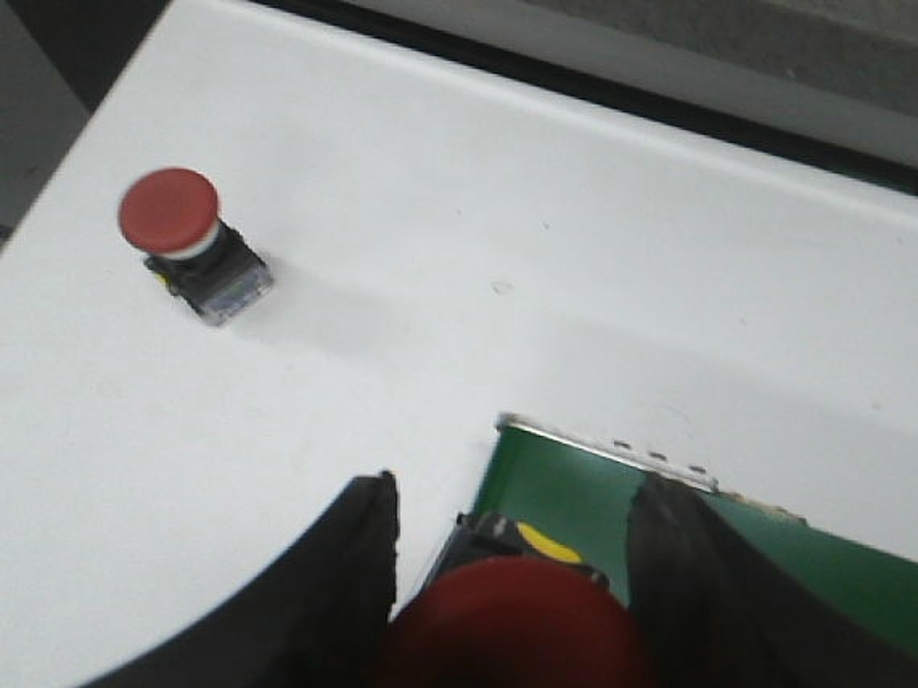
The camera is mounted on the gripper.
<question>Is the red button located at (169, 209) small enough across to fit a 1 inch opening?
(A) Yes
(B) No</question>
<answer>B</answer>
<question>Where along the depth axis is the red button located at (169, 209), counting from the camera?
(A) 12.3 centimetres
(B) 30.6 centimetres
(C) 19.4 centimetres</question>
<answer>B</answer>
